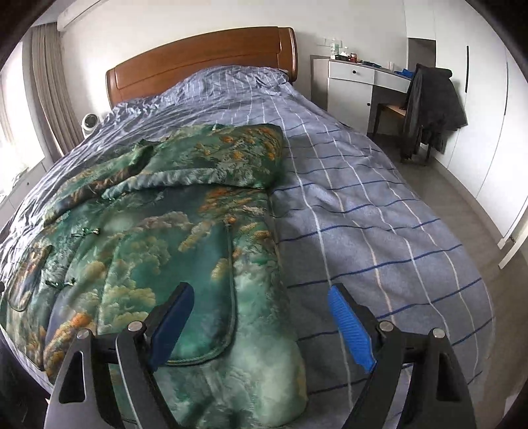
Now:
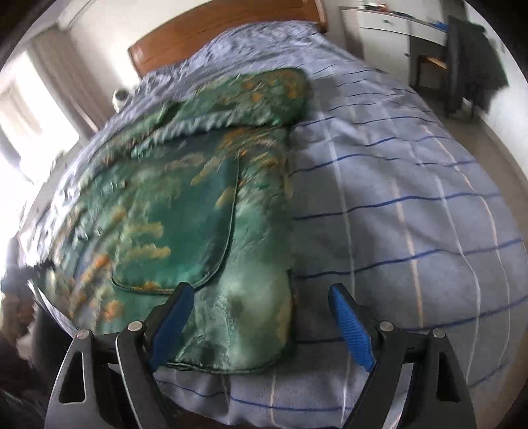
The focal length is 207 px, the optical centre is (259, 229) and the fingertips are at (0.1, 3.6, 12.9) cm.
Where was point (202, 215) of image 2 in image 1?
[198, 285]
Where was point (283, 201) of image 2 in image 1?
[280, 276]
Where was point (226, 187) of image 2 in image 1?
[220, 257]
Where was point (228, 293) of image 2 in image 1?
[245, 364]
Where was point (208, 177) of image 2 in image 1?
[198, 243]
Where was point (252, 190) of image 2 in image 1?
[250, 264]
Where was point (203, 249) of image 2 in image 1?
[207, 322]
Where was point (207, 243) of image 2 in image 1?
[212, 316]
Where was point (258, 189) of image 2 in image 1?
[258, 265]
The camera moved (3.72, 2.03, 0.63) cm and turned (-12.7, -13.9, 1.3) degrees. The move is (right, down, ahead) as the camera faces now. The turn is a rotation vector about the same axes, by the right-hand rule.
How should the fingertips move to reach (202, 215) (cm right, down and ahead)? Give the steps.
Same point in image 1: (198, 285)
Lens distortion: small
Without the rotation = (198, 285) rotated by (12.7, 13.9, -1.3) degrees = (252, 237)
Disparity in x = 252 - 202 = 50 px
Pixels from centre = 252 - 259 = -7 px
Depth = (focal length * move right - pixels from centre * move ahead) / disparity = (207 * 3.72 - (-7) * 0.63) / 50 = (770.04 - (-4.41)) / 50 = 774.45 / 50 = 15.5 cm
Right of the camera = (x - centre x) * depth / focal length = (202 - 259) * 15.5 / 207 = -4.3 cm
Down from the camera = (y - centre y) * depth / focal length = (215 - 229) * 15.5 / 207 = -1.0 cm
Offset = (right, down, depth) - fingertips = (-4.3, -1.0, 15.5) - (0.1, 3.6, 12.9) = (-4.4, -4.6, 2.6) cm
Would the fingertips close on that exact spot? no
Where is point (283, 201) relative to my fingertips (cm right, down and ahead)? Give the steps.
Same point in image 1: (280, 276)
Lens distortion: small
Without the rotation = (280, 276) rotated by (12.7, 13.9, -1.3) degrees = (333, 229)
Disparity in x = 333 - 283 = 50 px
Pixels from centre = 333 - 259 = 74 px
Depth = (focal length * move right - pixels from centre * move ahead) / disparity = (207 * 3.72 - 74 * 0.63) / 50 = (770.04 - 46.62) / 50 = 723.42 / 50 = 14.5 cm
Right of the camera = (x - centre x) * depth / focal length = (283 - 259) * 14.5 / 207 = 1.7 cm
Down from the camera = (y - centre y) * depth / focal length = (201 - 229) * 14.5 / 207 = -2.0 cm
Offset = (right, down, depth) - fingertips = (1.7, -2.0, 14.5) - (0.1, 3.6, 12.9) = (1.6, -5.6, 1.6) cm
Would the fingertips close on that exact spot? no
